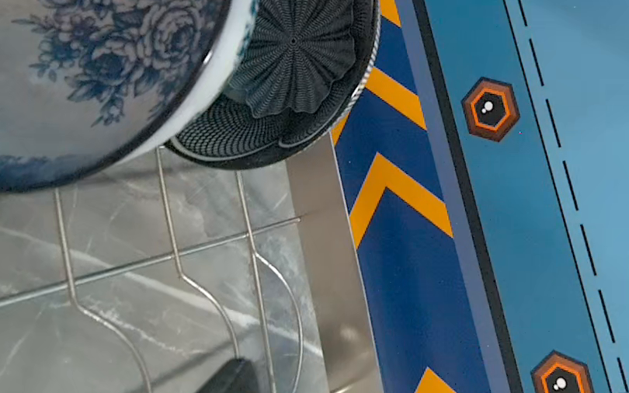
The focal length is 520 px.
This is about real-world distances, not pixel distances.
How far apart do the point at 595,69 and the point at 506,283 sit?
0.17 meters

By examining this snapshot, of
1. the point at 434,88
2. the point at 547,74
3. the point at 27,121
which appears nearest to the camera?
the point at 27,121

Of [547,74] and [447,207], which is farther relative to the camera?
[447,207]

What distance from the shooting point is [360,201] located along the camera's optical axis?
462 millimetres

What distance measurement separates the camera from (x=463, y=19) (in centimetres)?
38.4

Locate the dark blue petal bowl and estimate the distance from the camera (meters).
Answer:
[300, 27], 0.257 meters

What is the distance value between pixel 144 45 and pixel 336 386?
174 mm

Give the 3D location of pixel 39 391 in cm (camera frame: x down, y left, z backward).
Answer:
(6.0, 9.0, -23.5)

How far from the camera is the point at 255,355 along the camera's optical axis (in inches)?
12.23

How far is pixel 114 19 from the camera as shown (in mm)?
207

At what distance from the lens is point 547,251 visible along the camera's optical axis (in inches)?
14.61

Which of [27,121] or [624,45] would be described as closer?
[27,121]

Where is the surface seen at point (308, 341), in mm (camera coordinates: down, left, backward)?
(76, -2, -342)

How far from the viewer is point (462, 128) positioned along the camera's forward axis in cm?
39.7

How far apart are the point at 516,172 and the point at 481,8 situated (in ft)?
0.40

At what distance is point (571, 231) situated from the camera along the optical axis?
35.8 centimetres

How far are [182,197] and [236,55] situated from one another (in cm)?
14.2

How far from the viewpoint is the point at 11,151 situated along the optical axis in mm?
179
